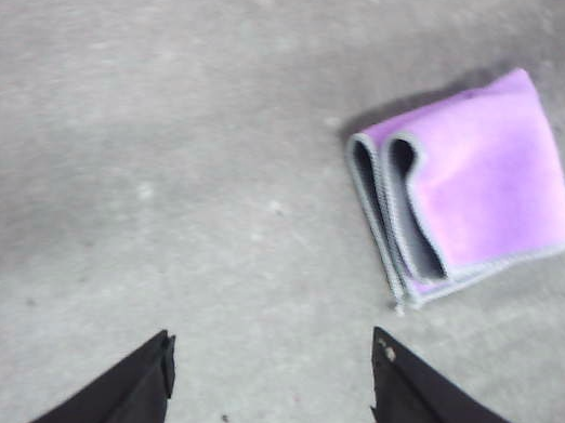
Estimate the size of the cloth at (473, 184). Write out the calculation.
True size ~ 14.0 cm
Edge pixels: (370, 224), (557, 153)
Size in the image = sqrt((557 - 370)**2 + (224 - 153)**2) = 200 px
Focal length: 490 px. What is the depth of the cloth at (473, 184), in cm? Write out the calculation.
Distance = focal length * true size / size in the image = 490 * 14.0 / 200 = 34.3 cm
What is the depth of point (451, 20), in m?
0.349
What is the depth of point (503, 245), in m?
0.325
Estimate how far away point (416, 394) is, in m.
0.094
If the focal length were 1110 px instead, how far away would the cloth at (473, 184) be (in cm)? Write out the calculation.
Distance = focal length * true size / size in the image = 1110 * 14.0 / 200 = 77.7 cm
